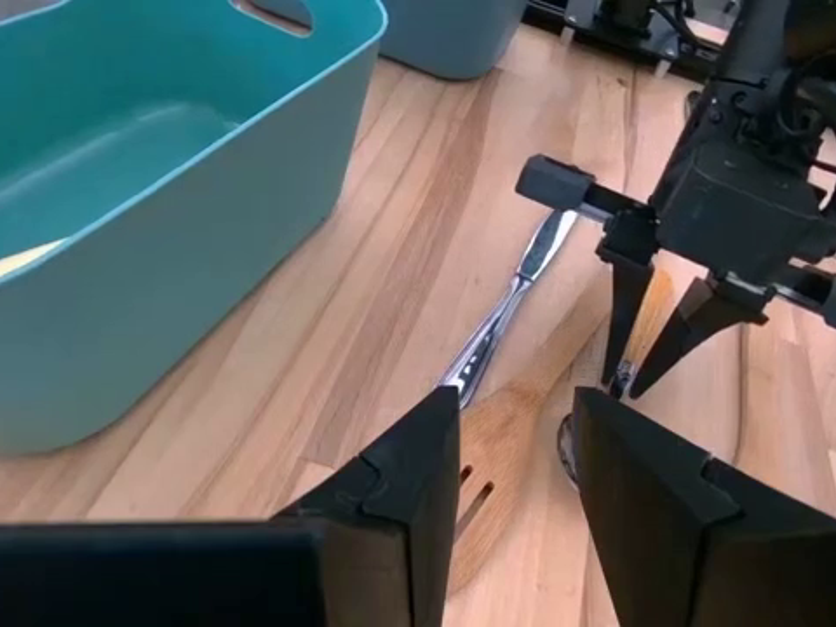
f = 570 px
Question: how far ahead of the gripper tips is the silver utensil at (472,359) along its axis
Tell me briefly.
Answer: Still 18.2 cm.

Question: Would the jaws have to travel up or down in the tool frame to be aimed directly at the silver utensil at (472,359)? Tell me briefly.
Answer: Go down.

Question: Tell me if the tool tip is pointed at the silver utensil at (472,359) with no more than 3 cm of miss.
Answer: Nope.

